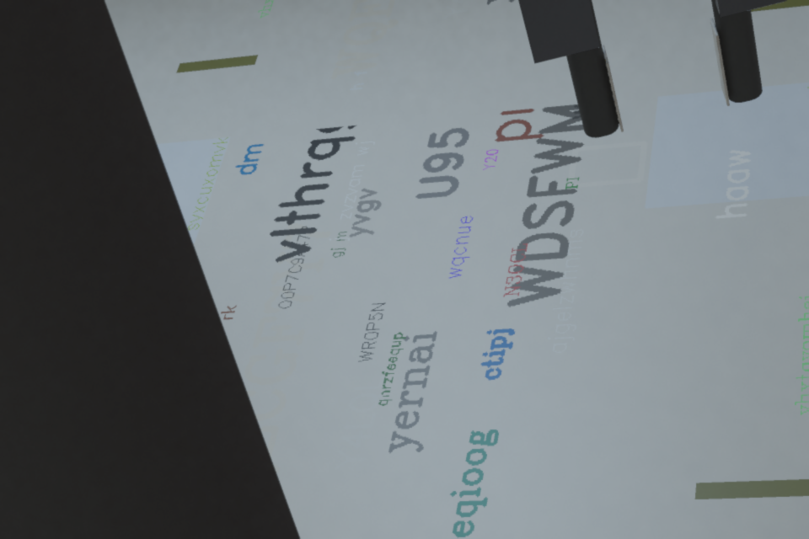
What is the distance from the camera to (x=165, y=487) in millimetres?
233

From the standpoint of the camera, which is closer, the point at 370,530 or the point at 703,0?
the point at 370,530

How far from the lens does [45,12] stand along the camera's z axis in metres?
0.205

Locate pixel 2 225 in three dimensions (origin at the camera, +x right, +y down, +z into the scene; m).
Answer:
(-0.042, -0.005, 0.204)

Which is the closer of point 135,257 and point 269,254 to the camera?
point 135,257

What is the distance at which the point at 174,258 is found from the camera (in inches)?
9.19

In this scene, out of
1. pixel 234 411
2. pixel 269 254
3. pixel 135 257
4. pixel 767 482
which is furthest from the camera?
pixel 269 254

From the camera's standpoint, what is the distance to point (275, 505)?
0.852ft

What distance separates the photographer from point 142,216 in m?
0.225

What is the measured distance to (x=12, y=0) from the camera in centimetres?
20.0

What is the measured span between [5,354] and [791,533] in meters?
0.605

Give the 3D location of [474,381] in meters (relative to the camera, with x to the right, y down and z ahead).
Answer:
(0.032, 0.051, 0.877)

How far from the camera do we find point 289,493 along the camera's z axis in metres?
0.860

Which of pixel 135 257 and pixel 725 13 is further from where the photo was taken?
pixel 725 13

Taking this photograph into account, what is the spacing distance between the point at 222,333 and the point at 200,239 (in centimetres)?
75.7

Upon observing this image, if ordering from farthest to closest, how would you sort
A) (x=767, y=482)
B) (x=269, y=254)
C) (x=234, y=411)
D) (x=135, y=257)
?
(x=269, y=254), (x=767, y=482), (x=234, y=411), (x=135, y=257)

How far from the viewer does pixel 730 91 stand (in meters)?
0.687

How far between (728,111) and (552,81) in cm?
10.0

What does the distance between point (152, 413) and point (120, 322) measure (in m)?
0.013

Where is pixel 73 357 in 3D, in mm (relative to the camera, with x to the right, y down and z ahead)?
(-37, 10, 216)

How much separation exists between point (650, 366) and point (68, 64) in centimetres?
66.5

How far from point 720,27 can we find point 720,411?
21.7 centimetres

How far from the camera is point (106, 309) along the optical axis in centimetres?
21.9
